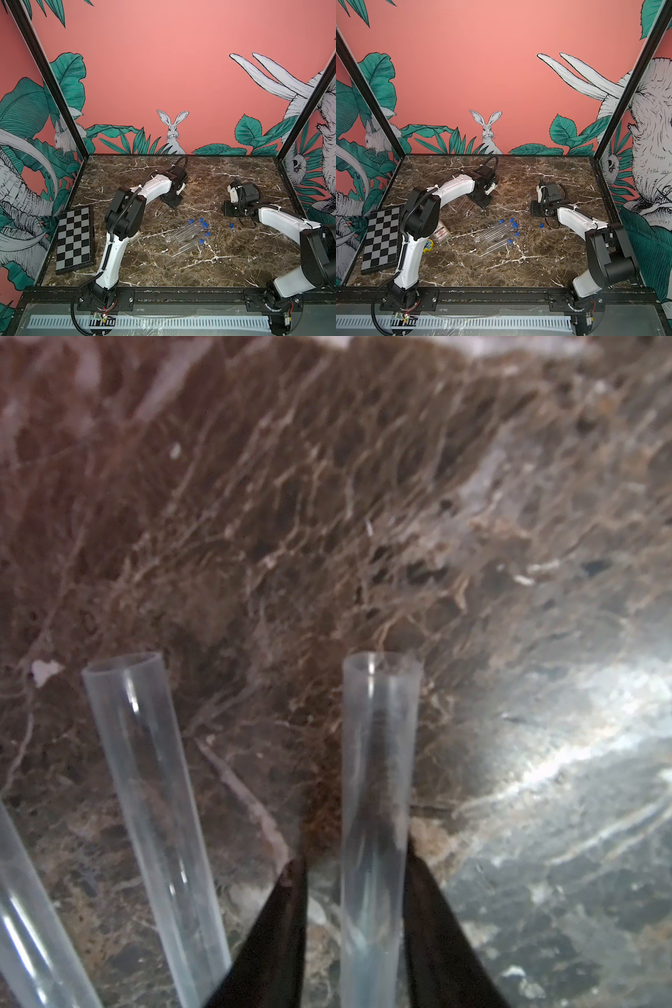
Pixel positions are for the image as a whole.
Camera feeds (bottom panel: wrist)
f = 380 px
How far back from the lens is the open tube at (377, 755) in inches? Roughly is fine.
3
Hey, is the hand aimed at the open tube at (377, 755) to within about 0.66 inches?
no
